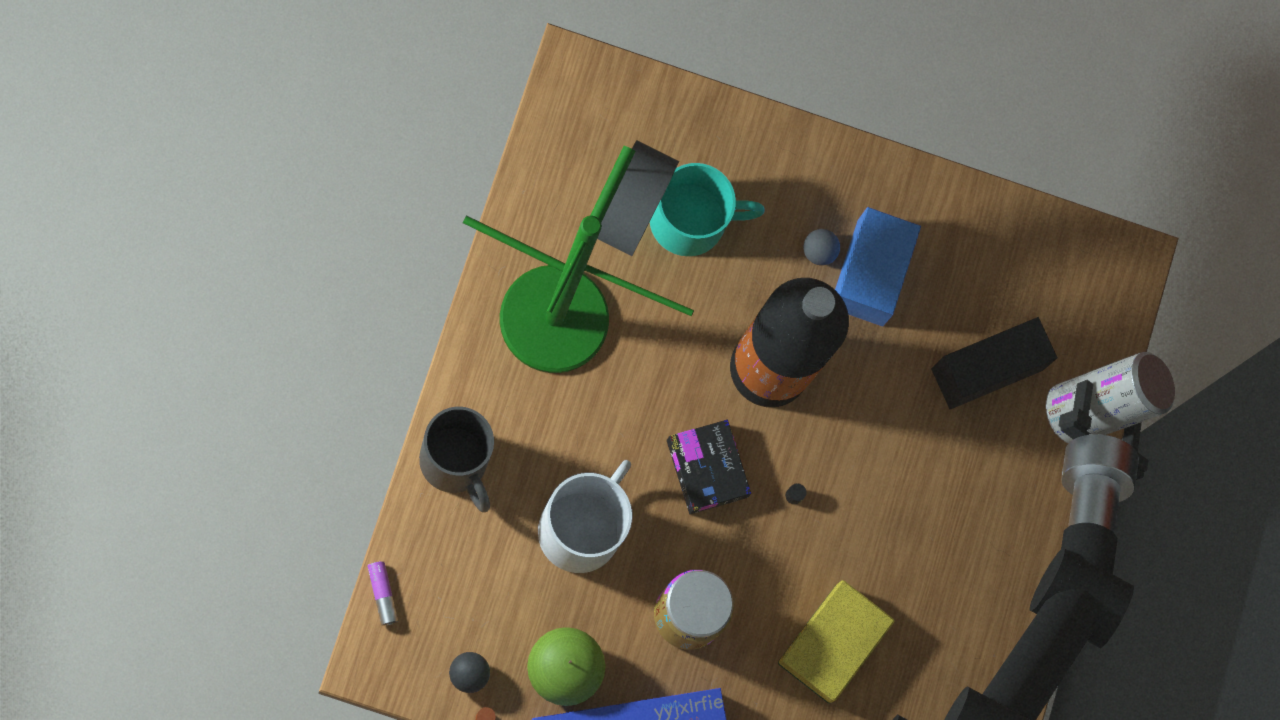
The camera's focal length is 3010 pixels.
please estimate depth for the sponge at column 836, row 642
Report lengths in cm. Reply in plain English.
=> Around 318 cm.
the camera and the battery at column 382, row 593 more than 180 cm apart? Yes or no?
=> yes
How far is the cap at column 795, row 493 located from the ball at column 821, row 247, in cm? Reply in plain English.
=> About 27 cm, straight-line.
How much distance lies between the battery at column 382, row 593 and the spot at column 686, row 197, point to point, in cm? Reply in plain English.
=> That's roughly 55 cm.
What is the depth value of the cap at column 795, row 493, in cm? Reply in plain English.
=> Approximately 322 cm.
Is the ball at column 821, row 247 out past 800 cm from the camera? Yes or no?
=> no
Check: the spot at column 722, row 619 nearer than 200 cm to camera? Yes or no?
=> no
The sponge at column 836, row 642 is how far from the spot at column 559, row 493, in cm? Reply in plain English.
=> I get 33 cm.
